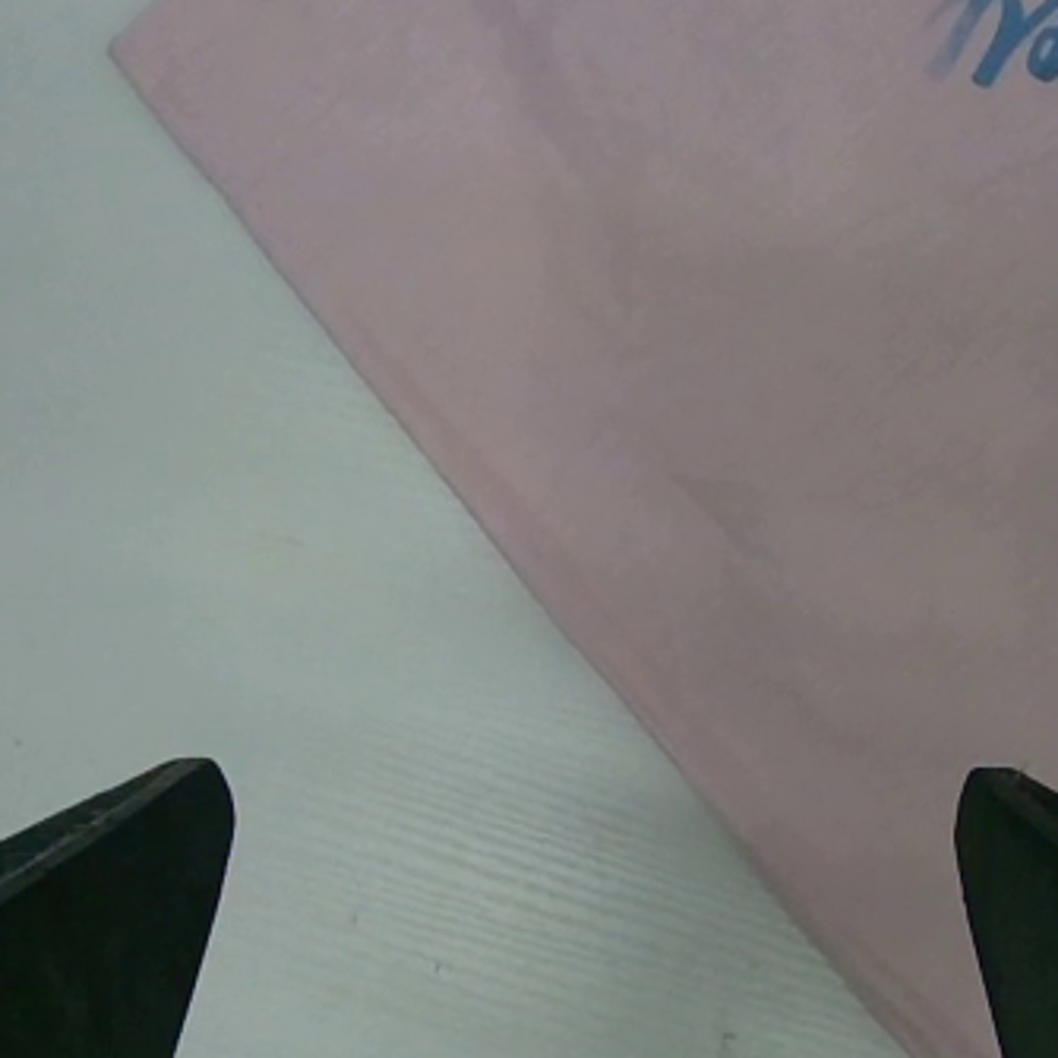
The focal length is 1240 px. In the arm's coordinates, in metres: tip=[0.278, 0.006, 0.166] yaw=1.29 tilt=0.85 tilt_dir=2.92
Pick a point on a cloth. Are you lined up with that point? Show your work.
Cloth: pixel (737, 210)
Spot straight below the gripper: (654, 698)
Gap right in the picture ≈ 0.019 m
Gap up in the picture ≈ 0.115 m
Picture right, in the arm's axes = (cos(yaw), sin(yaw)) = (cos(1.29), sin(1.29)) = (0.277, 0.961)
Picture up, in the arm's axes = (-sin(yaw), cos(yaw)) = (-0.961, 0.277)
Move = gap right × picture right + gap up × picture up = 0.019 × (0.277, 0.961) + 0.115 × (-0.961, 0.277) = (-0.105, 0.050) m
Goal = tip + move = (0.278, 0.006) + (-0.105, 0.050) = (0.173, 0.056) m
Distance to move = √((-0.105)² + 0.050²) = 0.116 m
Lined up (within 0.02 m)? 0.116 ≥ 0.02, so no
